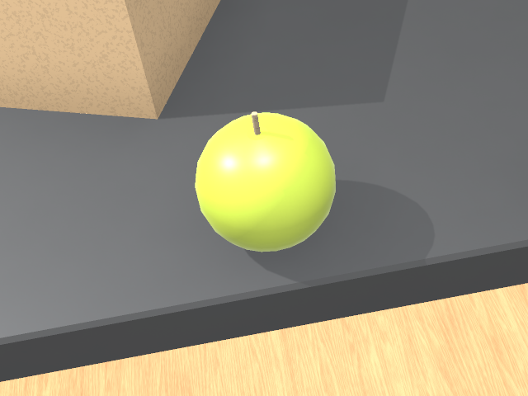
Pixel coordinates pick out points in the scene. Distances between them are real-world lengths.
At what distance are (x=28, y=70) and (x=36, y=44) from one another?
20 millimetres

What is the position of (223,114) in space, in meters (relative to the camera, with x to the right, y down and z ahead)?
(-0.022, -0.045, 0.418)

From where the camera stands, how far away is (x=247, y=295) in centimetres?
33.2

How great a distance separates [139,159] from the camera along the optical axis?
0.40 meters

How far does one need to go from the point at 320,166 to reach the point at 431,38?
6.45 inches

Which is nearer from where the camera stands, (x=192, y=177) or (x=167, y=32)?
(x=192, y=177)

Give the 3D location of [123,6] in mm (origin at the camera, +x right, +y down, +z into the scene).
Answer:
(-67, -91, 373)

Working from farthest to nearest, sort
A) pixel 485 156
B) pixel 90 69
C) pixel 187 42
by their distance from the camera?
pixel 187 42 > pixel 90 69 > pixel 485 156

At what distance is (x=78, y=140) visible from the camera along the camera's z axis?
417mm

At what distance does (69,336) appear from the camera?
1.092 feet

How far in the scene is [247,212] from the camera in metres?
0.31

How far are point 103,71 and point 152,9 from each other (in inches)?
1.60

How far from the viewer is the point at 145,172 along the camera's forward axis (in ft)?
1.29

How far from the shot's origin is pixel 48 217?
379 mm

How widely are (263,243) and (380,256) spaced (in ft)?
0.17

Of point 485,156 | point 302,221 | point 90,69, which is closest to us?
point 302,221

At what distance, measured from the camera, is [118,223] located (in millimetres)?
370

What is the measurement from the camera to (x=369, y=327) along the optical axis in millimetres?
1107

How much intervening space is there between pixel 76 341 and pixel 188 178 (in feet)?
0.32

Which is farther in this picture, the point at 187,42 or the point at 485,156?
the point at 187,42

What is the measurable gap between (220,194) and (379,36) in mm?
184

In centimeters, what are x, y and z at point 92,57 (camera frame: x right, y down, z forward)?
(-8.8, -7.2, 40.2)
